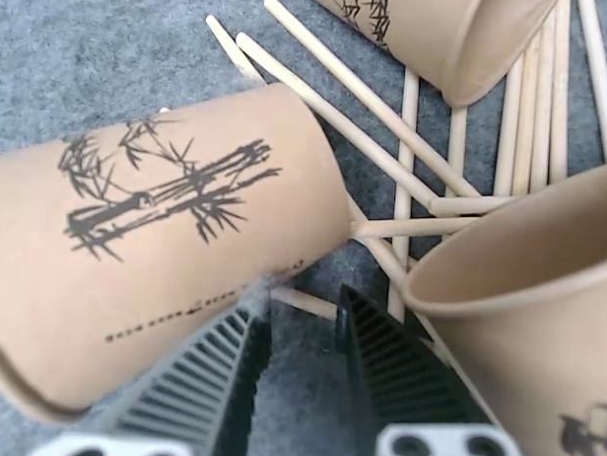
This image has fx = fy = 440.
* **depth of the surface at (348, 85):** 178mm
* **distance camera to the bamboo-print cup located at (168, 272):** 104mm
* **the surface at (227, 241) camera range:** 109mm
* **distance from camera to the surface at (162, 134):** 112mm
* **the surface at (378, 142)–the bamboo-print cup located at (168, 272) distance:** 102mm
* **the surface at (70, 18) depth (from camera):** 194mm
* **distance camera to the surface at (353, 69):** 184mm
* **more remote of the surface at (378, 142) and the surface at (146, 286):** the surface at (378, 142)
